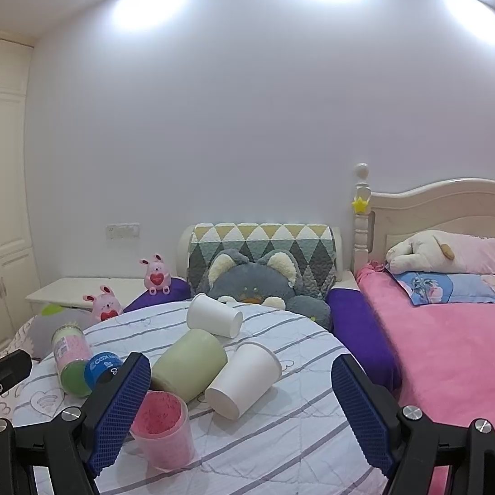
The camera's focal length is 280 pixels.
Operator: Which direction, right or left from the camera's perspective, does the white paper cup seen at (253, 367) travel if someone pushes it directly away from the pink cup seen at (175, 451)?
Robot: right
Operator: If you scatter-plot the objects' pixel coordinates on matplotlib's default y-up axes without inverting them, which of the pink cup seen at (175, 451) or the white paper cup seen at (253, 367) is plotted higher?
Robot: the pink cup
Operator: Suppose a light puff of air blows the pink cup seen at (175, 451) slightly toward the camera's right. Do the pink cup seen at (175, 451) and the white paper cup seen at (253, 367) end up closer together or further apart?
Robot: closer together
